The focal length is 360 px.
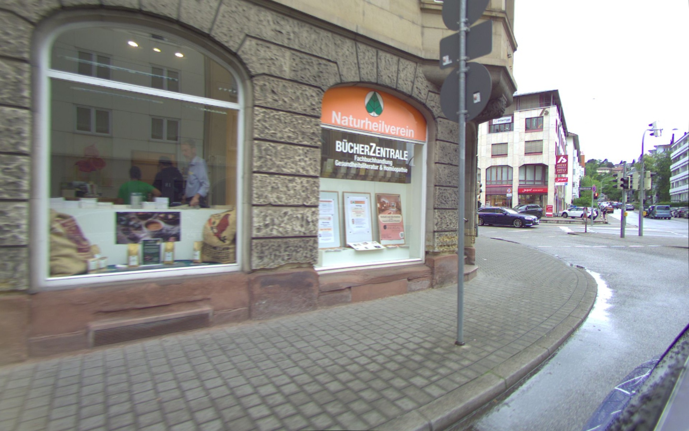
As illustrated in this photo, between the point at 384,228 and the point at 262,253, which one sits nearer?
the point at 262,253

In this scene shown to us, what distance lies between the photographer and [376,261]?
18.8 feet

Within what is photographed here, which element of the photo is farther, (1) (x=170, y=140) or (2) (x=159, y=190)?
(1) (x=170, y=140)

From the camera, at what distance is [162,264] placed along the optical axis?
4315mm

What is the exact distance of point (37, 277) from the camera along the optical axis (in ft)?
10.5

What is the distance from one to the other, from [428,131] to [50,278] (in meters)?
5.60

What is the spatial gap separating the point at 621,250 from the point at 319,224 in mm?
11852

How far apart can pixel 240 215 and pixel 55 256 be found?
1.83 m

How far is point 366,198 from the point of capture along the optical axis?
6132 millimetres

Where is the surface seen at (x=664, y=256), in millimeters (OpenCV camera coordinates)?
(9613, 1282, 10568)

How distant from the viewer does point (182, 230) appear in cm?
450

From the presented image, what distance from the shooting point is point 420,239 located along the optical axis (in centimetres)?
647

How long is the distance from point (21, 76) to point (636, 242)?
19.0 m

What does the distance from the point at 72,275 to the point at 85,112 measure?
525 cm

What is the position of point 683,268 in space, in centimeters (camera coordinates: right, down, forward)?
(826, 131, 855)

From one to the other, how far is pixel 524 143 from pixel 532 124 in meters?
2.47

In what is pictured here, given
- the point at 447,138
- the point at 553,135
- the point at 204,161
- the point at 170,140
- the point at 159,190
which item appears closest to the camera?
the point at 204,161

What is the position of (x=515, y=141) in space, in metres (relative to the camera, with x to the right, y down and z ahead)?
(24.14, -9.25, 48.87)

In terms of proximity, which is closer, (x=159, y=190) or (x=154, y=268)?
(x=154, y=268)

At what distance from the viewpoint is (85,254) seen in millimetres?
3639

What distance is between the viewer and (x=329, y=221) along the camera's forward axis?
564cm

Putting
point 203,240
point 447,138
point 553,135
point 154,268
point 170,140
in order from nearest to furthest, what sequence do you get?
point 154,268, point 203,240, point 447,138, point 170,140, point 553,135

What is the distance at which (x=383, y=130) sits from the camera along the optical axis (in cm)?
576
